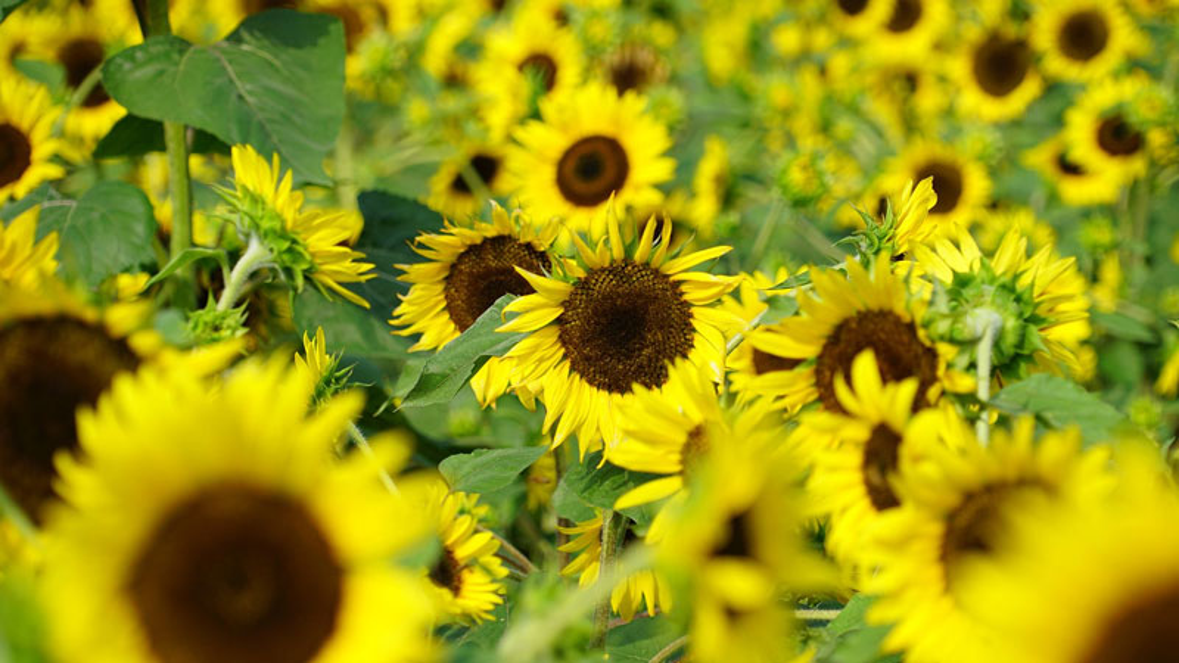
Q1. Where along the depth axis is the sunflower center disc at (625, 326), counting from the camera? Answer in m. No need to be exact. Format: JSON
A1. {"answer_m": 0.84}

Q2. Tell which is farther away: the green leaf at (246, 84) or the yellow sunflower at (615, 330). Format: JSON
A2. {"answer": "green leaf"}

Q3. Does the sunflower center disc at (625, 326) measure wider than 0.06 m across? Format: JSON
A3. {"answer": true}

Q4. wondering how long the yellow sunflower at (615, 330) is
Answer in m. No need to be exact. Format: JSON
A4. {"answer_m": 0.14}

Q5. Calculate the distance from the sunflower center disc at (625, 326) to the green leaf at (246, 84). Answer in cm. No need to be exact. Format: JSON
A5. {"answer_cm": 34}

